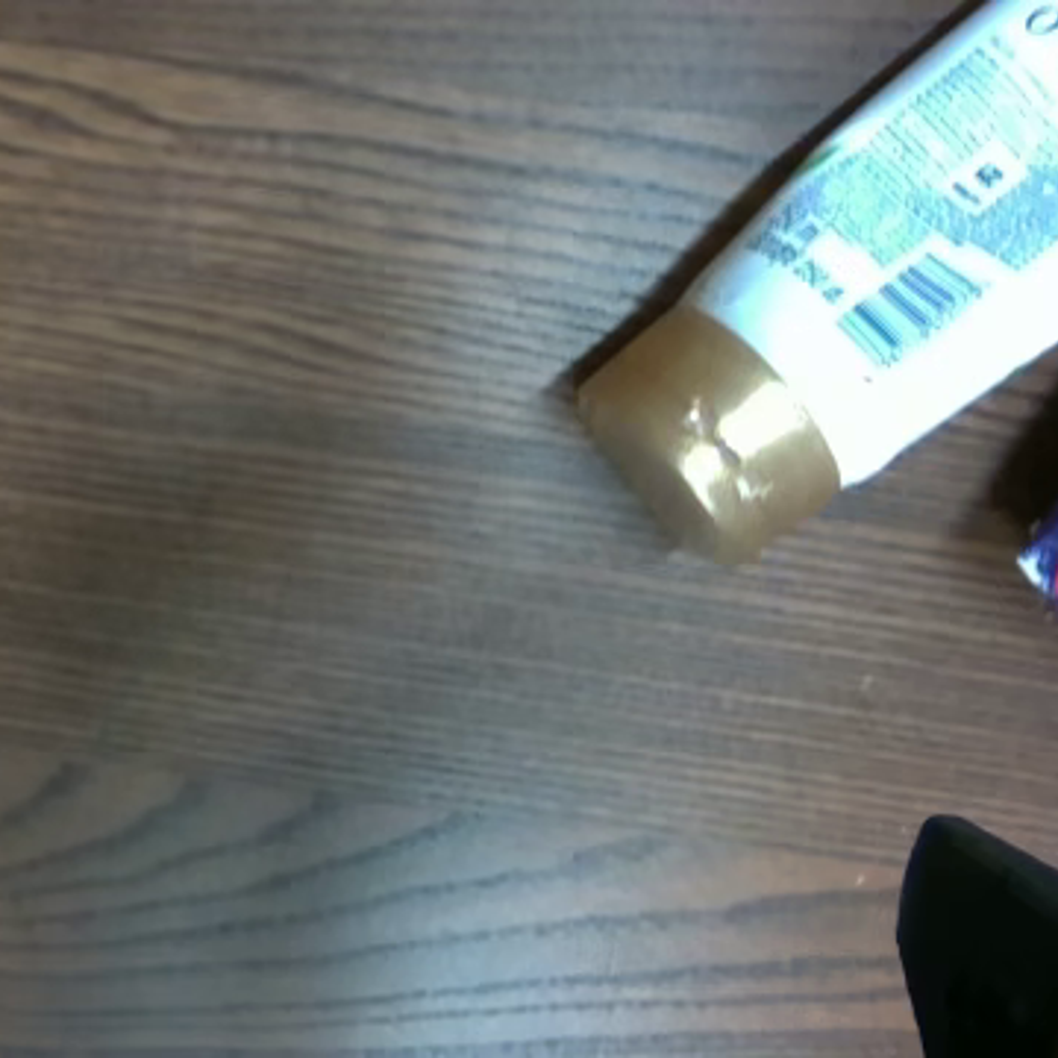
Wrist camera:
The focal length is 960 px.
Q1. How wide does the cap at pixel (700, 427) measure (millimeters)? Answer in a sentence.
A1. Width-wise, the cap at pixel (700, 427) comes in at 44 millimeters.

Q2. Please tell me the depth of the cap at pixel (700, 427) as seen from the camera. [millimeters] Answer in a sentence.
A2. Along the camera's viewing axis, the cap at pixel (700, 427) is 170 millimeters out.

